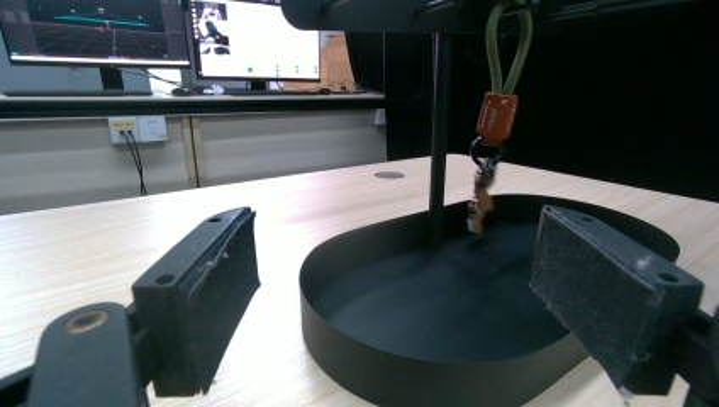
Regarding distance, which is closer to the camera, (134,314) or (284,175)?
(134,314)

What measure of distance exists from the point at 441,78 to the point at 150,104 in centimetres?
115.6

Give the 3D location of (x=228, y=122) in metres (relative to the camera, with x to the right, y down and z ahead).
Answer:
(-0.495, -0.305, 1.397)

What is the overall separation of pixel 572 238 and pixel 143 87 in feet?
6.09

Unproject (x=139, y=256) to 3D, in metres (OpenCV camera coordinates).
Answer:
(-0.179, 0.044, 0.300)

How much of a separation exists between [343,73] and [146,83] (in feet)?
2.90

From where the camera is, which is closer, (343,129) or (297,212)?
(297,212)

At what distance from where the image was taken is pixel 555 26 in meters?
0.31

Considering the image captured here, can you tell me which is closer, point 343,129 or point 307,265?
point 307,265

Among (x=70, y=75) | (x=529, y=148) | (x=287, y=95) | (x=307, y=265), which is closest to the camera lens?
(x=307, y=265)

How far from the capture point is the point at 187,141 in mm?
1333

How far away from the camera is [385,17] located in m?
0.25

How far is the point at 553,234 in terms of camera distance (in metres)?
0.08

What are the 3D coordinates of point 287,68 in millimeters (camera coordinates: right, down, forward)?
(-333, -636, 1735)

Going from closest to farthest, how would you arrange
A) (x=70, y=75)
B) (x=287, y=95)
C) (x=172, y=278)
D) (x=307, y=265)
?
(x=172, y=278) < (x=307, y=265) < (x=287, y=95) < (x=70, y=75)

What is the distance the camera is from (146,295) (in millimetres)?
64

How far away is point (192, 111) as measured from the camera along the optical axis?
121.6cm

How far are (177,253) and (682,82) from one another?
1.09 meters

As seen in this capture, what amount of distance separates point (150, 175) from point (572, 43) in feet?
4.56

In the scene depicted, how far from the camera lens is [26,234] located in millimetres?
348

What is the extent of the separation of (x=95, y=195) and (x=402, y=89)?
46.88 inches

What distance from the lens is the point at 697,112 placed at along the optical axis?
794 mm

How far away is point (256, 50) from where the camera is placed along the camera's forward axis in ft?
5.41
